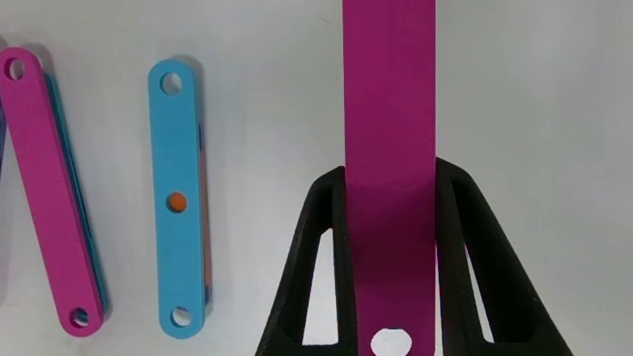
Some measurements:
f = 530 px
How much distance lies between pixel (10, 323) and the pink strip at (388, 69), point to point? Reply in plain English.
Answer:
About 231 millimetres apart.
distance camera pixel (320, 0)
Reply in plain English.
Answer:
Estimated at 228 millimetres.
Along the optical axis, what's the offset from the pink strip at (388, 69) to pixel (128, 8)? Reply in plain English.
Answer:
It's 124 millimetres deeper.
